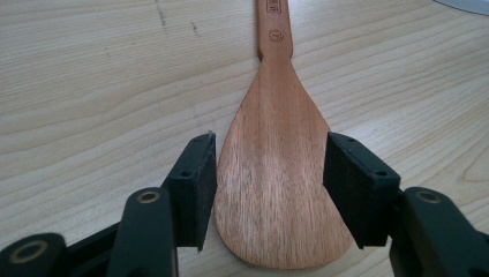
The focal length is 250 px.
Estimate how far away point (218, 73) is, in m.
0.17
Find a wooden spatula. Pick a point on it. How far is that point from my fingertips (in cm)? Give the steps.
Where the fingertips would meet: pixel (266, 155), depth ≈ 11.4 cm
Wooden spatula: pixel (283, 227), depth ≈ 12.4 cm
Forward = object depth − fingertip depth = 12.4 − 11.4 = 1.0 cm
Right of the fingertips ≈ 0.9 cm
Down from the fingertips ≈ 3.7 cm
Distance = √(forward² + right² + down²) = √(1.0² + 0.9² + 3.7²) = 3.9 cm
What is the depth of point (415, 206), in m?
0.06
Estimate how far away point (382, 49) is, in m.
0.19
